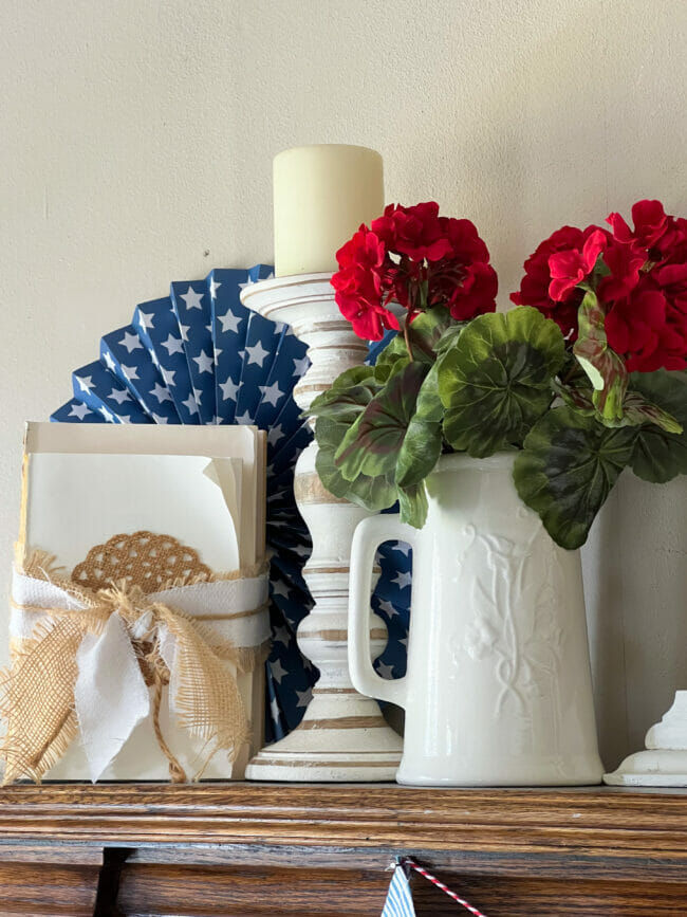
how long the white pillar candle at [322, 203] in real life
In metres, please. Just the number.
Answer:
0.104
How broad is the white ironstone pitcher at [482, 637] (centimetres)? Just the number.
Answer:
14.4
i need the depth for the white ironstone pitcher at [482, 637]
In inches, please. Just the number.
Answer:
44.1
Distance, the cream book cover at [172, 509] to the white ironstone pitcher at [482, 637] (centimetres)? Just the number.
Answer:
26.3
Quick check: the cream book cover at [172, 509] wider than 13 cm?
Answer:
Yes
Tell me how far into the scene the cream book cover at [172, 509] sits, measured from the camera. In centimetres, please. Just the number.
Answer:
127.3
